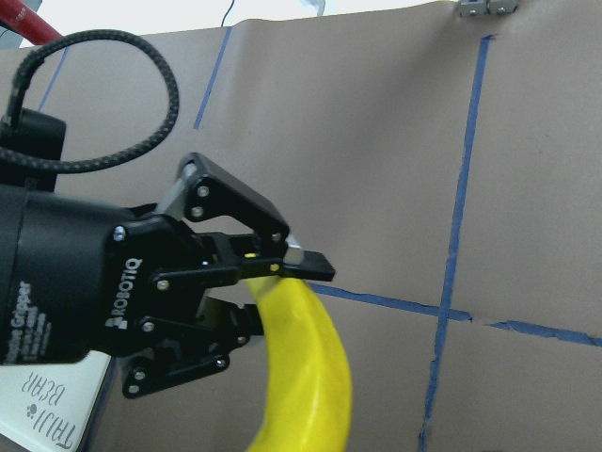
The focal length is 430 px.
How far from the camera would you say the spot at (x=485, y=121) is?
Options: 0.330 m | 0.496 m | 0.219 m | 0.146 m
0.496 m
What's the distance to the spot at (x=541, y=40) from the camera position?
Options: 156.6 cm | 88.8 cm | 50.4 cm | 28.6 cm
50.4 cm
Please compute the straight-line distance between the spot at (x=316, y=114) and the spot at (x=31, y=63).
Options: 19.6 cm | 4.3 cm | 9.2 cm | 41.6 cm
41.6 cm
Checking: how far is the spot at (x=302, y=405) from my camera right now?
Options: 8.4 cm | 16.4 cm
16.4 cm
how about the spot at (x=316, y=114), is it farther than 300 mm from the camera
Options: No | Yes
Yes
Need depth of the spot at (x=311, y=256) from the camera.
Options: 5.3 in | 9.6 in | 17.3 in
9.6 in
